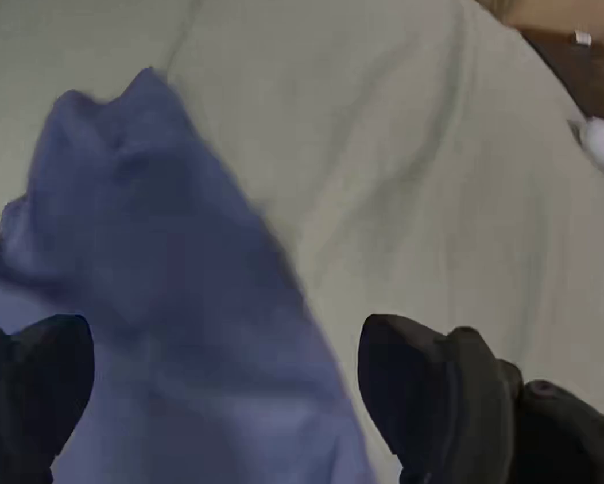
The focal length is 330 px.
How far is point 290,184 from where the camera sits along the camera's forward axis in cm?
20.5

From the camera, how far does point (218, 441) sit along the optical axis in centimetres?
15.3

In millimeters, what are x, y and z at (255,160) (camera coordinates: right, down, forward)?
(-30, -53, 208)

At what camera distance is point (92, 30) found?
246mm

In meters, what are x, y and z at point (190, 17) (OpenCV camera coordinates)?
(-0.102, -0.221, 0.256)

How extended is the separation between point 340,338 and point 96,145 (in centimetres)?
21.0

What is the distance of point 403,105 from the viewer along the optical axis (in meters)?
0.235

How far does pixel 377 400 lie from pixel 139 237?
15.7 cm

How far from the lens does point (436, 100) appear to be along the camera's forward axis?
241 millimetres

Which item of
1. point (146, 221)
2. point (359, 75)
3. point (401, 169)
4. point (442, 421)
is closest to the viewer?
point (442, 421)

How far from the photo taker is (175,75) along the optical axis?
0.749 ft

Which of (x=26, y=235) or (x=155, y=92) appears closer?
(x=26, y=235)

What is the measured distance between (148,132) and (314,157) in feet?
0.394

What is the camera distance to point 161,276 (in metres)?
0.175

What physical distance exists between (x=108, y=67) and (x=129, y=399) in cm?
27.3

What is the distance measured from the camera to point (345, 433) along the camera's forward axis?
0.537ft

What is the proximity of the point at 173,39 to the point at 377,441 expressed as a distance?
34.6cm

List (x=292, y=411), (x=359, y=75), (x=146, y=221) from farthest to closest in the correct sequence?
(x=359, y=75)
(x=146, y=221)
(x=292, y=411)

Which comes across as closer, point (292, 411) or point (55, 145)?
point (292, 411)

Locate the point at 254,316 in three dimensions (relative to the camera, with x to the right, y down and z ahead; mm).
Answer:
(-25, 41, 176)

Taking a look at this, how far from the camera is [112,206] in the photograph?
186 mm

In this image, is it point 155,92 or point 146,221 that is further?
point 155,92

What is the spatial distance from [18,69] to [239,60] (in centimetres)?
26.0
